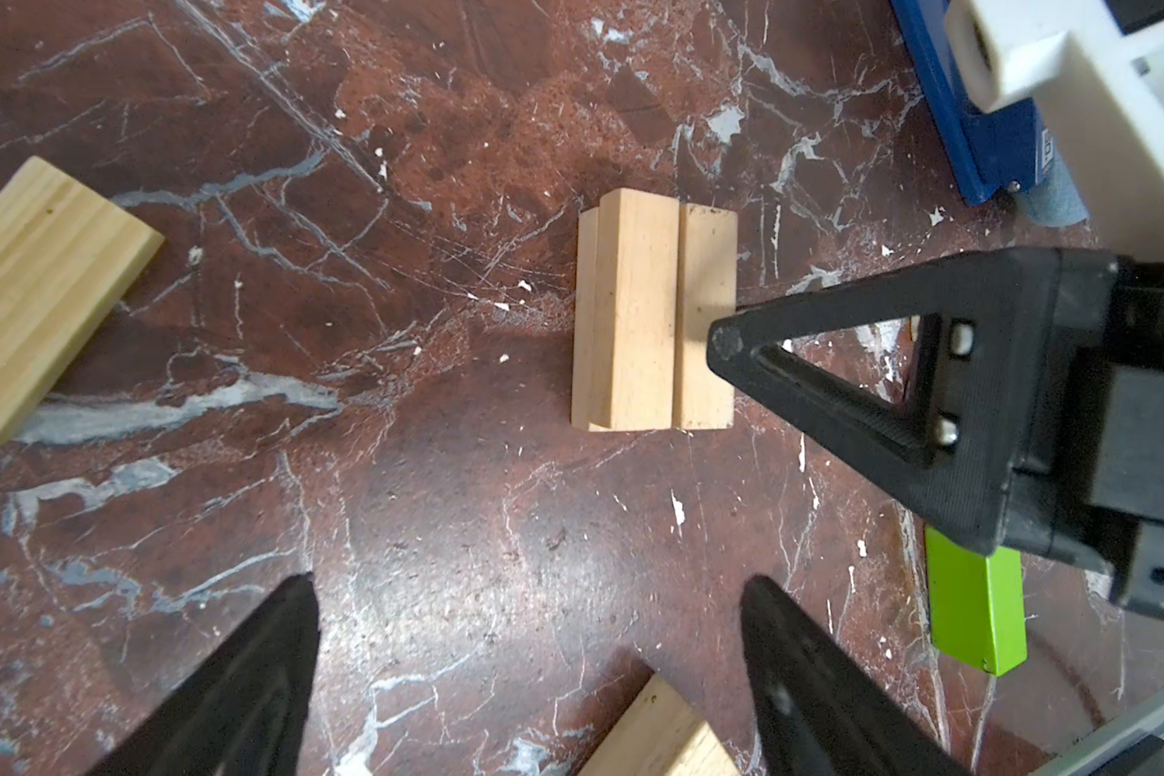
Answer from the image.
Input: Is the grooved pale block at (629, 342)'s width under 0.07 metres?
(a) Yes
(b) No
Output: (a)
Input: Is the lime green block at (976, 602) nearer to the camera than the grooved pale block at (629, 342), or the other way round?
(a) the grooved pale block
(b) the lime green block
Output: (a)
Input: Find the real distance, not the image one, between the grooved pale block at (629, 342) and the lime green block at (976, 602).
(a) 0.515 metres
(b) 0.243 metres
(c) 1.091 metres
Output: (b)
